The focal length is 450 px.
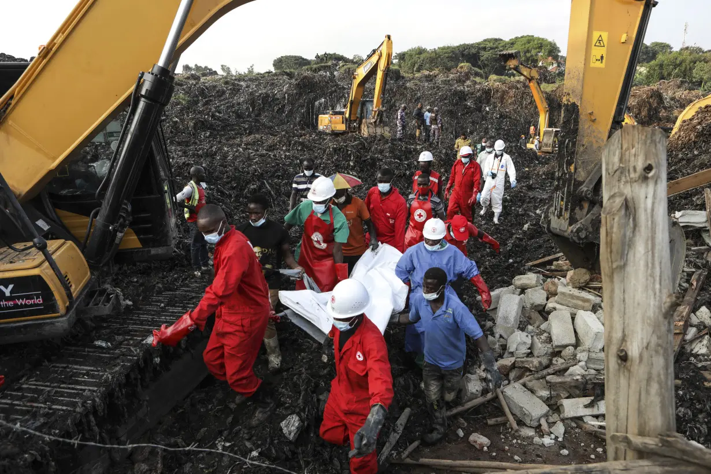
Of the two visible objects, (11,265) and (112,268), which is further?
(112,268)

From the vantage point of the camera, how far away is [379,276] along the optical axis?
5027 mm

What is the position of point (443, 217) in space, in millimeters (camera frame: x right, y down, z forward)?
(1134, -251, 5809)

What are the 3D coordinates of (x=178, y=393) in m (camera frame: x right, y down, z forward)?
(-1.65, 1.45, 4.17)

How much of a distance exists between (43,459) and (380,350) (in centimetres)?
220

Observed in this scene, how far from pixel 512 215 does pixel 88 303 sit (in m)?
8.24

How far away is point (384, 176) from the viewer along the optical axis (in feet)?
18.6

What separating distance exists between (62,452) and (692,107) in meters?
13.4

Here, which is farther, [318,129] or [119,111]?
[318,129]

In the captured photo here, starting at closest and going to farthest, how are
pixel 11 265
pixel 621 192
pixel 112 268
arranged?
1. pixel 621 192
2. pixel 11 265
3. pixel 112 268

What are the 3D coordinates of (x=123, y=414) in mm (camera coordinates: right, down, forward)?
(-1813, 1389, 3506)

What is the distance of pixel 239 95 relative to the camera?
82.6ft

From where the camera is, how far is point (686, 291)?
209 inches

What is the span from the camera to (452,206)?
7691mm

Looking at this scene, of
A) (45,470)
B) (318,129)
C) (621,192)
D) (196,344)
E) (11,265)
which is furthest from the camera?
(318,129)

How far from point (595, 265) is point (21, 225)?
603 cm

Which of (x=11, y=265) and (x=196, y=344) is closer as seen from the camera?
(x=11, y=265)

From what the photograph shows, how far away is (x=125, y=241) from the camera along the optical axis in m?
5.60

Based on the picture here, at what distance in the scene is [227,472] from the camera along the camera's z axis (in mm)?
3408

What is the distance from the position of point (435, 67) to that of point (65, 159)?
1381 inches

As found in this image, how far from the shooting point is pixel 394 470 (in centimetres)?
356

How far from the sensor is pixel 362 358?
303cm

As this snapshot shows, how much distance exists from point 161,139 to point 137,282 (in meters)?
1.99
